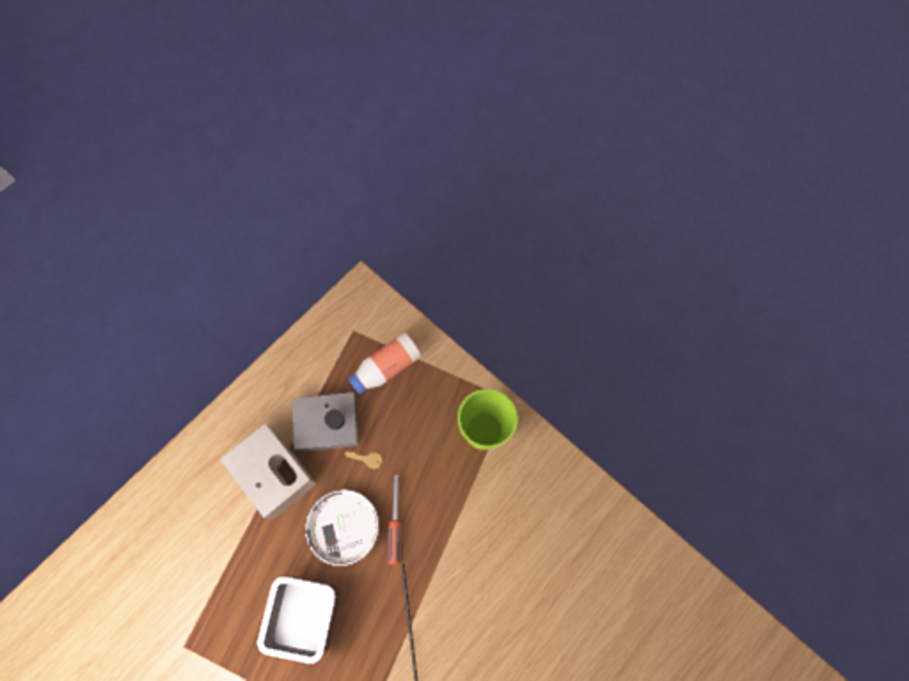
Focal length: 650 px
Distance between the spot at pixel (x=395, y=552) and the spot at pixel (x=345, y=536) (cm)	7.7
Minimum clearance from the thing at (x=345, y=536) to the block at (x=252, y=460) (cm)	2.6
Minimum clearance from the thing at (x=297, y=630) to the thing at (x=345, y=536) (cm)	2.6
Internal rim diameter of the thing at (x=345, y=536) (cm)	9.8
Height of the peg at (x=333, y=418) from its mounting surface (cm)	1.9
